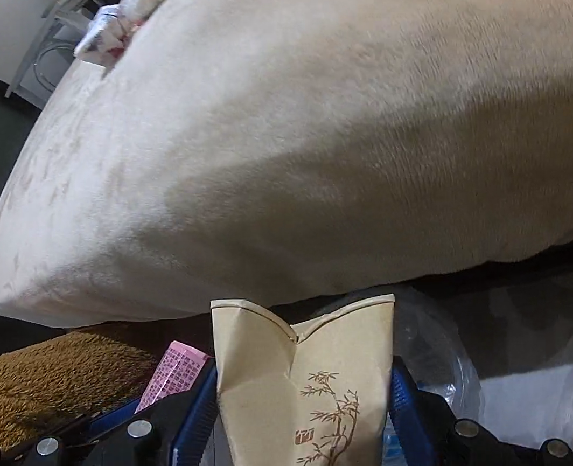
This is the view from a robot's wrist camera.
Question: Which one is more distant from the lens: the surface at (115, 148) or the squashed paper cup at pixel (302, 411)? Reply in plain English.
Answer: My answer is the surface at (115, 148).

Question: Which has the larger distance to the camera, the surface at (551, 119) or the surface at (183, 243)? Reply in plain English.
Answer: The surface at (183, 243).

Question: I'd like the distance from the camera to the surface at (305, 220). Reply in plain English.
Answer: 14.9 cm.

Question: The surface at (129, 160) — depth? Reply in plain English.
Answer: 16.1 cm or so.

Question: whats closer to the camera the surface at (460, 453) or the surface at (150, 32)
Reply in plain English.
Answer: The surface at (460, 453) is closer.

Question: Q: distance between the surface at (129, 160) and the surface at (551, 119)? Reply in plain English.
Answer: Looks like 19.1 cm.

